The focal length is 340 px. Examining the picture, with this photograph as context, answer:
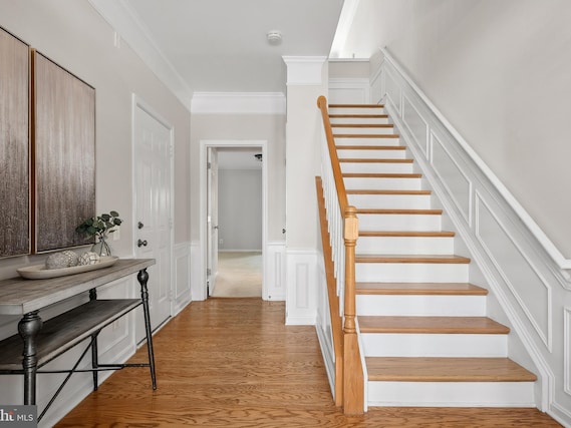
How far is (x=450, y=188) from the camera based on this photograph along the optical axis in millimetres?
2786

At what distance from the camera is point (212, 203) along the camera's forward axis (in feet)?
16.2

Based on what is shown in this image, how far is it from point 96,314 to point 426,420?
1.80 metres

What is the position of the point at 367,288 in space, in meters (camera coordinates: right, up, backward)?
(0.55, -0.49, -2.27)

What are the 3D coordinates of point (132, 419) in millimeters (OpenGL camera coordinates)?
(-819, -1106, -1845)

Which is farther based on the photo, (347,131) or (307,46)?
(347,131)

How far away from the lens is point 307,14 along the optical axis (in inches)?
105

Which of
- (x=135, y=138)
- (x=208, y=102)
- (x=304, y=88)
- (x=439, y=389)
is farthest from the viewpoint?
(x=208, y=102)

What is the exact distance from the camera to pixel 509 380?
180 centimetres

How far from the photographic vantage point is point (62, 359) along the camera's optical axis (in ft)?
6.39

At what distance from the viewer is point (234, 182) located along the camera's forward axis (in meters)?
10.5

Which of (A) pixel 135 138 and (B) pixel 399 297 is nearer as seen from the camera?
(B) pixel 399 297

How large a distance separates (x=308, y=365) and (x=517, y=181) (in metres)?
1.83

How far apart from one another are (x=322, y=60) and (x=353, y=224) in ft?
7.68

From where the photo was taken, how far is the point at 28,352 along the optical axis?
1185 mm

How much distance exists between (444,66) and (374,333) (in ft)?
7.70

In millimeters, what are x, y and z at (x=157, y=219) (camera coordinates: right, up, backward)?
(-1247, -48, -3332)

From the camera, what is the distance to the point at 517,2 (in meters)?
2.00

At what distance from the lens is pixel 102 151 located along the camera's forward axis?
236 centimetres

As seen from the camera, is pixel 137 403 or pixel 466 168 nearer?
pixel 137 403

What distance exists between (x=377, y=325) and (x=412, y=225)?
44.8 inches

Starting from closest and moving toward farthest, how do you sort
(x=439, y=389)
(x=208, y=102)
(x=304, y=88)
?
(x=439, y=389) < (x=304, y=88) < (x=208, y=102)

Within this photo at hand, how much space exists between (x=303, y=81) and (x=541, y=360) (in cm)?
298
